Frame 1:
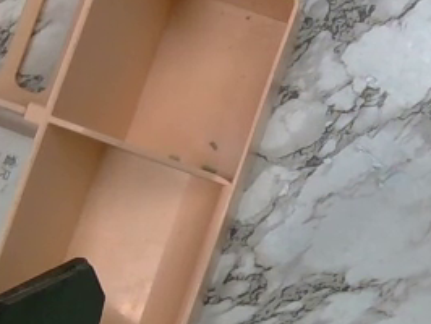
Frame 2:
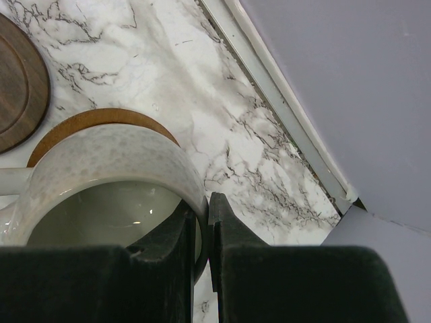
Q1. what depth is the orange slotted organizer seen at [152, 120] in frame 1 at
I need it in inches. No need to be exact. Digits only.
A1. 12

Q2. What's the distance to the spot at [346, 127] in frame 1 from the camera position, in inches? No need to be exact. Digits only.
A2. 12

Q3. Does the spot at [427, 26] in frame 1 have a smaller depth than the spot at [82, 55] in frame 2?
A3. No

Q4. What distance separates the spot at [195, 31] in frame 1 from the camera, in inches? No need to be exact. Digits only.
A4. 12

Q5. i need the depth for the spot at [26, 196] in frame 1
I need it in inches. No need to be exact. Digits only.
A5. 9

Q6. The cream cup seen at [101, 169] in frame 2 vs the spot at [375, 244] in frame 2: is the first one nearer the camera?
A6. Yes

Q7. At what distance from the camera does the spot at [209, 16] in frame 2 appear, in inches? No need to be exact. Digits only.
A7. 8

